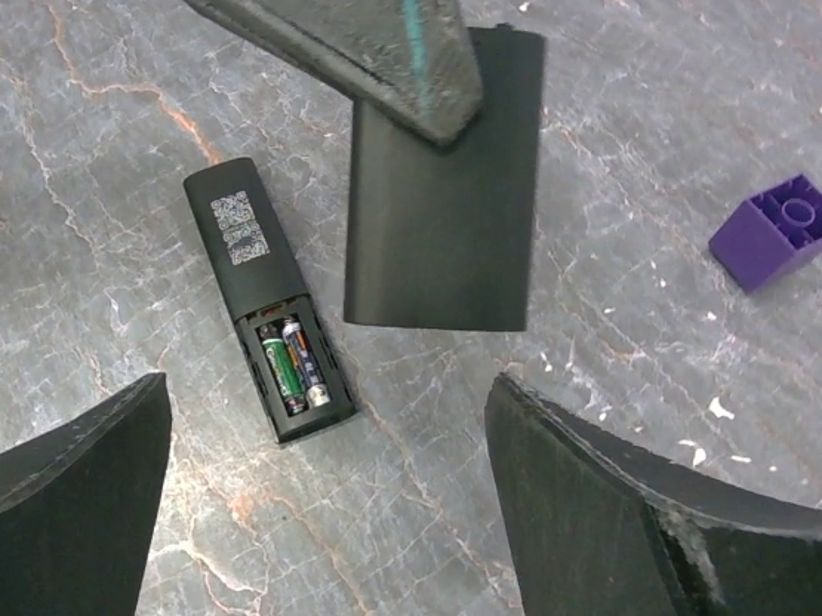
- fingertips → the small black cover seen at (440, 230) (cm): 5
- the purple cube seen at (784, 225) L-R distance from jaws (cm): 20 right
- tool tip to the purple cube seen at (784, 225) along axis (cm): 12
